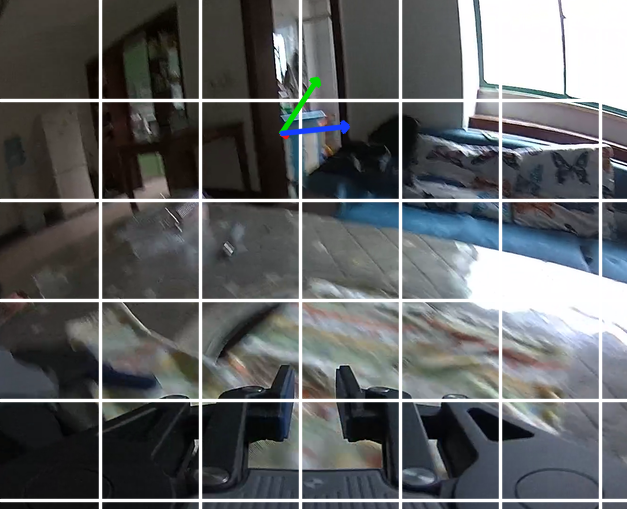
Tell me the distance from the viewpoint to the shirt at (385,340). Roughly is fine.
I'd estimate 0.4 m.

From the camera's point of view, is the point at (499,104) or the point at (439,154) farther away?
The point at (499,104) is deeper.

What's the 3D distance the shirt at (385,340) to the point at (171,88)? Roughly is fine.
Looks like 3.6 m.

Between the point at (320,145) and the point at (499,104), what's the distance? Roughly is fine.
Approximately 2.1 m.

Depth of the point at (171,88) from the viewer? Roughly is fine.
It's 3.1 m away.

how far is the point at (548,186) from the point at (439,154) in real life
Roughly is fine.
roughly 0.6 m

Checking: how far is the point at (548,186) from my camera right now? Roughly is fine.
It's 1.4 m away.

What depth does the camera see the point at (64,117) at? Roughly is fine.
3.2 m or so.

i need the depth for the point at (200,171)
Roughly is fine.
Around 3.1 m.

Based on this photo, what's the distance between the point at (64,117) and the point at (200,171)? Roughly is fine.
That's roughly 2.2 m.

